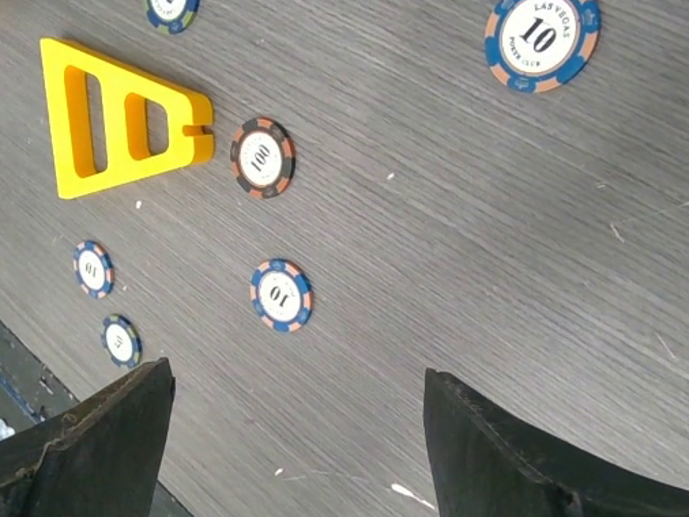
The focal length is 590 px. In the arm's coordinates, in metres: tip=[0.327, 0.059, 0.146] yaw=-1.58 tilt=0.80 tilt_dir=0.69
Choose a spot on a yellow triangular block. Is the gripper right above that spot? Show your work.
Yellow triangular block: pixel (128, 87)
Spot straight below the gripper: (471, 275)
Offset right in the image ≈ -0.193 m
Offset up in the image ≈ 0.082 m
Image right, in the arm's axes = (cos(yaw), sin(yaw)) = (cos(-1.58), sin(-1.58)) = (-0.009, -1.000)
Image up, in the arm's axes = (-sin(yaw), cos(yaw)) = (1.000, -0.009)
Move = offset right * image right + offset up * image up = -0.193 * (-0.009, -1.000) + 0.082 * (1.000, -0.009) = (0.084, 0.192) m
New position = tip + move = (0.327, 0.059) + (0.084, 0.192) = (0.411, 0.251) m
Length of the move = sqrt(0.084^2 + 0.192^2) = 0.210 m
Lined up (within 0.02 m)? 0.210 >= 0.02, so no
